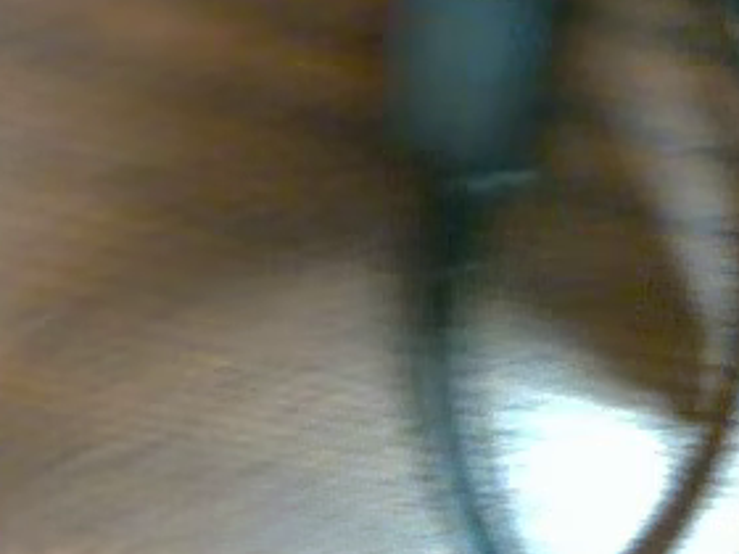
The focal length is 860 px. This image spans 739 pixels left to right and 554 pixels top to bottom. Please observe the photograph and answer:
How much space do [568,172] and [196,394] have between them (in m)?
0.049

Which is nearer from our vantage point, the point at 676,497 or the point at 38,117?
the point at 38,117

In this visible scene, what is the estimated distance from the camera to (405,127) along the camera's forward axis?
0.293 feet

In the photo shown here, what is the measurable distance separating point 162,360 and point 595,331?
5.0cm

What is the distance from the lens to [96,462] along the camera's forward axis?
10.2cm

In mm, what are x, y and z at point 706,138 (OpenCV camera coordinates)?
(38, -16, 94)

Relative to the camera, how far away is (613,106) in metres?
0.091

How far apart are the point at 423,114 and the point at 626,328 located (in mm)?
37

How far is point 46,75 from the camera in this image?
8.4 cm

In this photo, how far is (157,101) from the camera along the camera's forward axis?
0.086m

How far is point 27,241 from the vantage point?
90 millimetres

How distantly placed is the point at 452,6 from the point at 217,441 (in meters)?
0.056

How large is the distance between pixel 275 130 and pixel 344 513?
49 millimetres

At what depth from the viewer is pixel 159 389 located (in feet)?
0.325

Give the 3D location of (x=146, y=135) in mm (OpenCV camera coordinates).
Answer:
(-23, -14, 87)

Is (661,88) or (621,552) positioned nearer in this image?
(661,88)

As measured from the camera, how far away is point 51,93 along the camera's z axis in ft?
0.277

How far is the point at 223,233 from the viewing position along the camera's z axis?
92mm

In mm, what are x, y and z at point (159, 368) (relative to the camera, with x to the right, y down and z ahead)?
(-24, 10, 98)

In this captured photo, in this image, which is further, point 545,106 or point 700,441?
point 700,441
